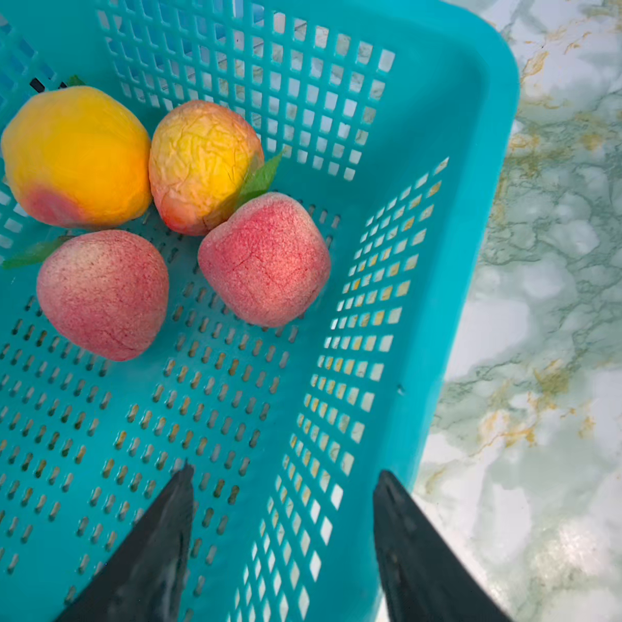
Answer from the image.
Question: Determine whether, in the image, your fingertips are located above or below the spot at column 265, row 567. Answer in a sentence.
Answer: The fingertips appear above the spot at column 265, row 567 in the image.

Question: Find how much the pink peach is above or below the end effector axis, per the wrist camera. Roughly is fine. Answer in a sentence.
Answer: Aligning the fingers with the pink peach, as seen in the wrist camera, takes a vertical move of 0.01 m up.

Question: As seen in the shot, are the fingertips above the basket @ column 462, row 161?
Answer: No.

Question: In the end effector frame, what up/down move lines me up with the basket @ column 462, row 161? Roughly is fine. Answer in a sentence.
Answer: The vertical component of the basket's offset from the gripper axis, in the wrist image, is 0.07 m up.

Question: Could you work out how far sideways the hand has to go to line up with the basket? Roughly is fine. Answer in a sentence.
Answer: Compared with the fingertips, the basket sits off to the side by 0.07 m right.

